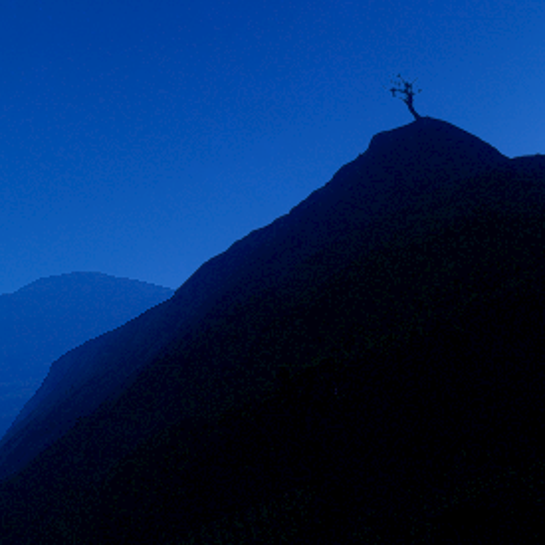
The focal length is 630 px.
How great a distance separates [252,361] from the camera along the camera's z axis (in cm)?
2304

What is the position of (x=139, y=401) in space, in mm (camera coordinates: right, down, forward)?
(-5445, 5448, 29367)

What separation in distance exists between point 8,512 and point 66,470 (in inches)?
103

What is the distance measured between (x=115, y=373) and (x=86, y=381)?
6718 mm

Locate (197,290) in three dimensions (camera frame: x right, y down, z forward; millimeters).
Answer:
(-6058, 1396, 56602)

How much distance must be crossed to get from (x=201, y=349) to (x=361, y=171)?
70.2ft

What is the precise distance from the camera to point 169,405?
2812 cm

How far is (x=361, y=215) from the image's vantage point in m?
38.6

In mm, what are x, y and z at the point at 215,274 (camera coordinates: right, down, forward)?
(-4471, 58, 54809)

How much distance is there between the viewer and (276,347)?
22842 millimetres

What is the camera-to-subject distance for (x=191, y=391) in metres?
27.2

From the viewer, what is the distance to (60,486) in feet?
84.5

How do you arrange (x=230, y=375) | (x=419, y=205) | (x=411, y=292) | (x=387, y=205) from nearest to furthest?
(x=411, y=292) → (x=230, y=375) → (x=419, y=205) → (x=387, y=205)

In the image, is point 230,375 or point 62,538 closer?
point 62,538

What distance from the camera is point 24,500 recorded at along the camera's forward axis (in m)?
27.9

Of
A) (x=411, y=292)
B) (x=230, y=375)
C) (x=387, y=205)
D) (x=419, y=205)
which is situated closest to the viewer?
(x=411, y=292)

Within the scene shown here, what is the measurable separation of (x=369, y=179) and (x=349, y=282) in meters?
23.6

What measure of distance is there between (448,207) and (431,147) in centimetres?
1487

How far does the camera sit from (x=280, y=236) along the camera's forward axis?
4551cm

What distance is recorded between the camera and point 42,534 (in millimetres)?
21744

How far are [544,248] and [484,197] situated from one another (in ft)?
29.9

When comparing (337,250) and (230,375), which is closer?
(230,375)
